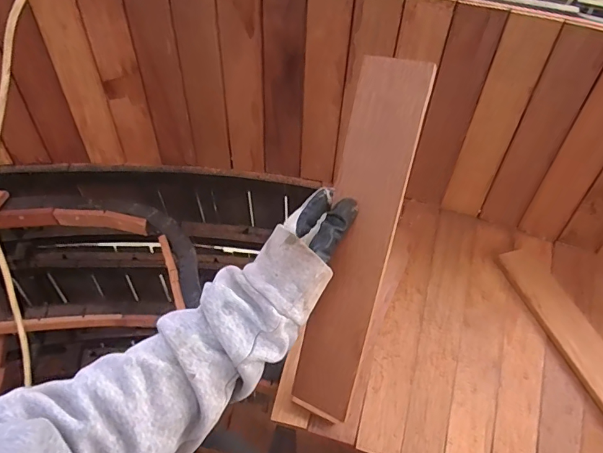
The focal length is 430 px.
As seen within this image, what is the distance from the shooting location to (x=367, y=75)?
1.240 ft

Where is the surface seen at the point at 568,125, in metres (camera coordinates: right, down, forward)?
(0.384, -0.146, 0.603)

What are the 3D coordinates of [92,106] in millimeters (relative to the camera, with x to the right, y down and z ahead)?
(-351, -202, 748)

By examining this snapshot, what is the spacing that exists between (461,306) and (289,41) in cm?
46.8

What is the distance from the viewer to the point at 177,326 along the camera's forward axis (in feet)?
1.20

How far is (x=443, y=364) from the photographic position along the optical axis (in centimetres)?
57.5

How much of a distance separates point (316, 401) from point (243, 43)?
1.688 ft

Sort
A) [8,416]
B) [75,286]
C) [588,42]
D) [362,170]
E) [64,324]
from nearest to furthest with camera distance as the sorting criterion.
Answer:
[8,416], [362,170], [588,42], [64,324], [75,286]

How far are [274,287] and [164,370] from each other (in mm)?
108

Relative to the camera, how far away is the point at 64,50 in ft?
2.24

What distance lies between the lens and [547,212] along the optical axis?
0.69m

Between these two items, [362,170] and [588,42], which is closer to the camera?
[362,170]

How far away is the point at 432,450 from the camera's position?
506mm

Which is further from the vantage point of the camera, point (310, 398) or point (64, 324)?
point (64, 324)

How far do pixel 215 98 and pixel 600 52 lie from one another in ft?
1.83

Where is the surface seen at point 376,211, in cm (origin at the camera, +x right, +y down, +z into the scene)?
(6.7, -1.3, 38.1)

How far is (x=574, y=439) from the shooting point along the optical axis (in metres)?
0.52

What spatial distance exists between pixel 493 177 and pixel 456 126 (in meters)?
0.11

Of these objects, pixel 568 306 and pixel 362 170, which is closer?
pixel 362 170

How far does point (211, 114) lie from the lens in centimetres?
74.6

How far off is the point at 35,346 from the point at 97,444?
0.77 meters

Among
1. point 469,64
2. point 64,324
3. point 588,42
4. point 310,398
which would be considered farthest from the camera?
point 64,324

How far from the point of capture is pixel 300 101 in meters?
0.71
